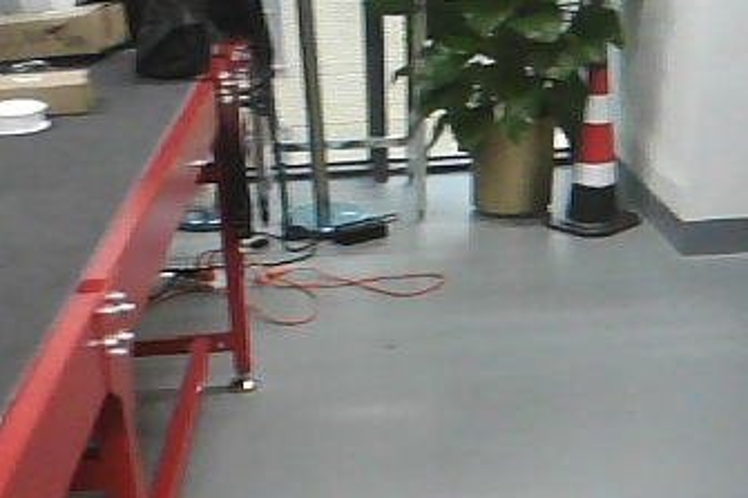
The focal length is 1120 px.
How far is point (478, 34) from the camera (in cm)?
321.3
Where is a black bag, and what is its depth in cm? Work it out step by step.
Pixel: (175, 30)
Edge pixels: (139, 29), (215, 35)
Apparent size = √((215 − 139)² + (35 − 29)²) = 76 px
Actual size ≈ 14.7 cm
Depth = focal length × actual size / apparent size = 1120 × 14.7 / 76 = 216.6 cm
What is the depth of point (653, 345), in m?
2.689
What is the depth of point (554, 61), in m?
3.162
